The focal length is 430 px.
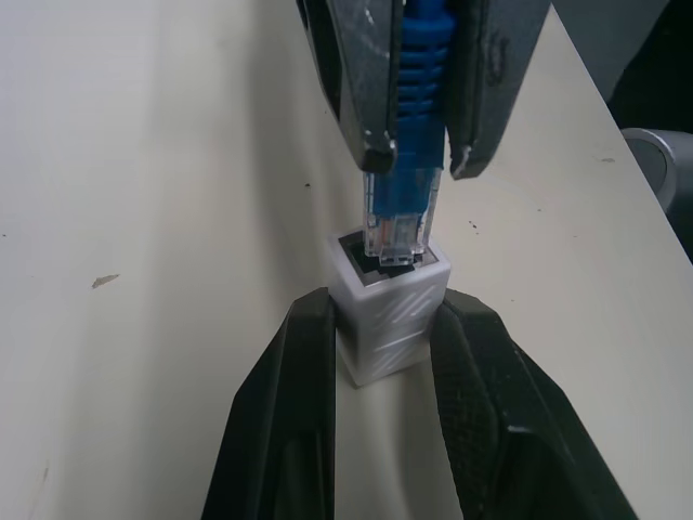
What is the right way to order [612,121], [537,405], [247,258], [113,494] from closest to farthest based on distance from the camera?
[537,405], [113,494], [247,258], [612,121]

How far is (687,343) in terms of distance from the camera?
116mm

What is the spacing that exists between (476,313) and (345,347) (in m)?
0.03

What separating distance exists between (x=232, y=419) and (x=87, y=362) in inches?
2.59

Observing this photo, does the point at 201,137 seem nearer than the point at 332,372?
No

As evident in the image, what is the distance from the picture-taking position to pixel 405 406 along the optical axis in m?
0.10

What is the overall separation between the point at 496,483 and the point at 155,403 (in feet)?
0.26

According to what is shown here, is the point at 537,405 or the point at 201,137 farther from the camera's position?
the point at 201,137

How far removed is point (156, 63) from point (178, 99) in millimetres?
24

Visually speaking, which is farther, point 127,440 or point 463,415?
point 127,440

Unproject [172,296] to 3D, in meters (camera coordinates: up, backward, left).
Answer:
(-0.009, -0.116, 0.047)

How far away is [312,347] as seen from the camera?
7.2cm

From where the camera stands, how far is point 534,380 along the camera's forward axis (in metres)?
0.07

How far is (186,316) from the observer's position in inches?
4.46

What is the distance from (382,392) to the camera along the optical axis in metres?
0.10

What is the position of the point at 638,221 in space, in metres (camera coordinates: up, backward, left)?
(0.013, -0.139, -0.096)

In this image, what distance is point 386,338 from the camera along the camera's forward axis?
0.09 meters

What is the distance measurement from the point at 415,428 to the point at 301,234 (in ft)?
0.21

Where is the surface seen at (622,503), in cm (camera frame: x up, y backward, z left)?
(-3.1, -5.3, -3.5)

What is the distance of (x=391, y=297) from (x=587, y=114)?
137 millimetres

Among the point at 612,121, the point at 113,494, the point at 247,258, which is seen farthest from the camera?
the point at 612,121

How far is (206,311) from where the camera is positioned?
114mm

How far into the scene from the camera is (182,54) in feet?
0.56
